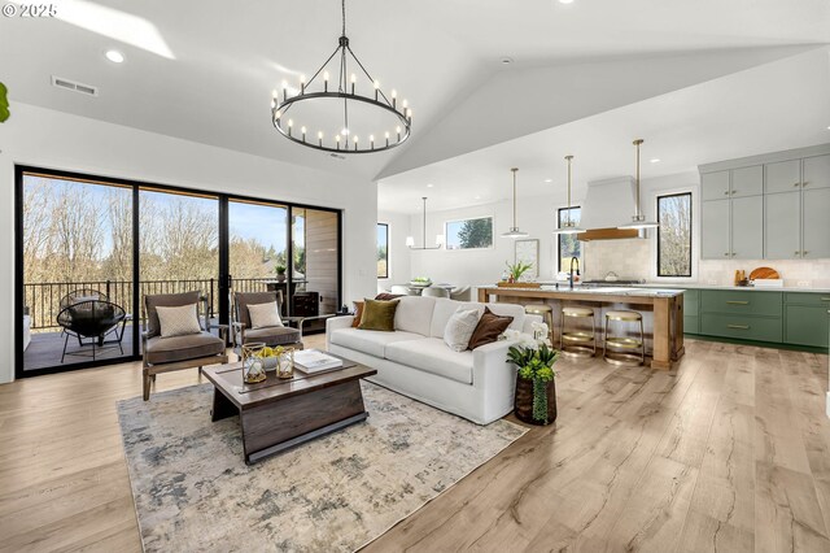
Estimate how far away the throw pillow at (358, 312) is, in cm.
446.3
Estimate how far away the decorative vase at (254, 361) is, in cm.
254.9
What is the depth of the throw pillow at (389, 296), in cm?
463.3
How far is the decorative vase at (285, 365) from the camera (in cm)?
263.3
